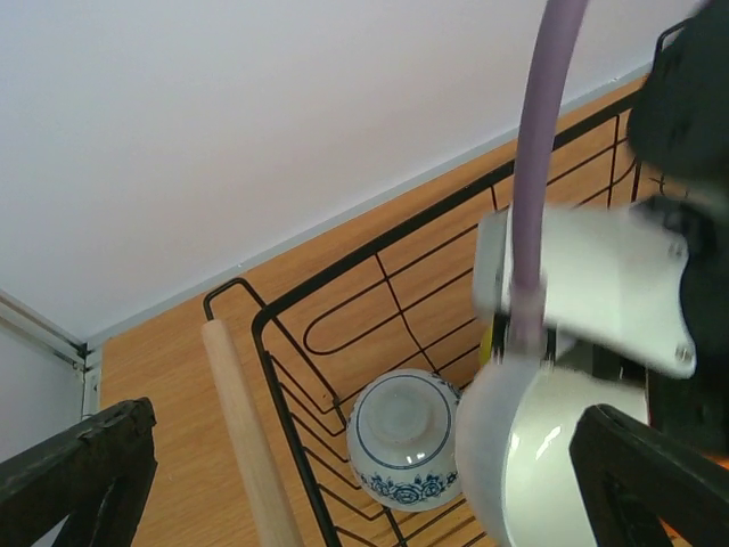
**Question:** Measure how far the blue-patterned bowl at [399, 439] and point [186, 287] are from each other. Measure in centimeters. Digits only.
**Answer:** 42.6

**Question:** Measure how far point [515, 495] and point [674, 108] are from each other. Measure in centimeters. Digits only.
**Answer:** 18.2

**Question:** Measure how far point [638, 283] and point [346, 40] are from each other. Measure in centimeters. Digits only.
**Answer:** 42.0

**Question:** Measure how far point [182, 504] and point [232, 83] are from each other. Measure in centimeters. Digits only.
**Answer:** 43.0

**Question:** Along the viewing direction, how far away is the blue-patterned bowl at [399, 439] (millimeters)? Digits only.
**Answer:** 336

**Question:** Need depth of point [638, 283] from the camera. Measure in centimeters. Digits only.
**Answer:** 16.6

